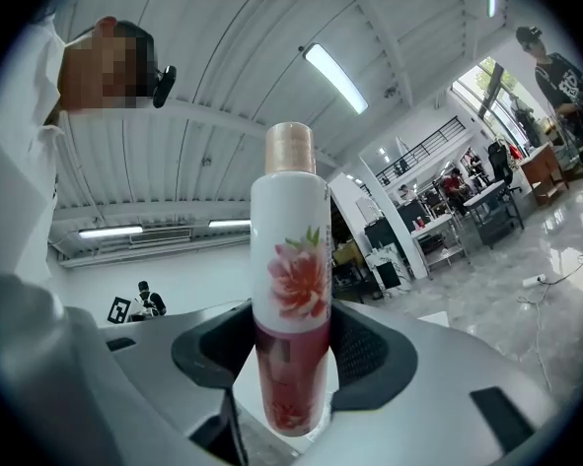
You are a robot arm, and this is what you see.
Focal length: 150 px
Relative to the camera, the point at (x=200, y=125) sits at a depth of 52.5 in.
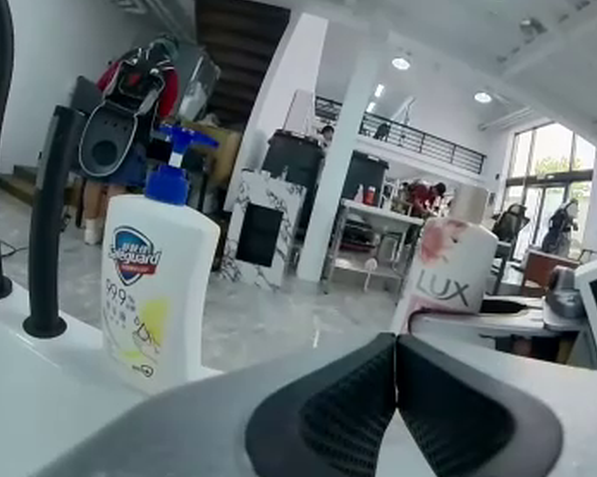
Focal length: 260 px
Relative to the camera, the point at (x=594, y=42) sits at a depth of 36.9 in.
